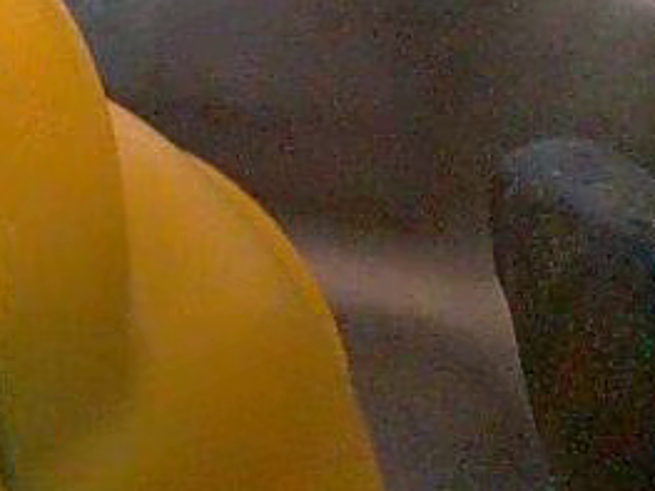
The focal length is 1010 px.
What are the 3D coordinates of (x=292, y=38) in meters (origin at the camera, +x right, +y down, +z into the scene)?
(-0.010, -0.056, 0.272)

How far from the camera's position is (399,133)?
29.8 cm

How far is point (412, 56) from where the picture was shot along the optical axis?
0.278m

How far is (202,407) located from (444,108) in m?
0.212

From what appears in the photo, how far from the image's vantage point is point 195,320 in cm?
9.2

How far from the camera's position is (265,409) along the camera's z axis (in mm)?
99

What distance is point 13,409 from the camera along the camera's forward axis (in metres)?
0.072

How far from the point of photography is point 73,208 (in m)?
0.078

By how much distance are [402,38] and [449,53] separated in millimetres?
14

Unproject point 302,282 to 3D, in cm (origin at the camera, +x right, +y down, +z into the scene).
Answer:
(-0.3, 0.4, 11.6)

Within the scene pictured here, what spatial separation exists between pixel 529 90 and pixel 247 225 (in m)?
0.191

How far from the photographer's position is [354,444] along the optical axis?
0.112m

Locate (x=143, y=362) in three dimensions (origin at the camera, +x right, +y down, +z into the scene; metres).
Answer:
(-0.016, 0.010, 0.085)

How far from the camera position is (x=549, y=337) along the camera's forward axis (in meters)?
0.092

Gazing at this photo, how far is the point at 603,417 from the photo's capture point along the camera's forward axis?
3.24 inches
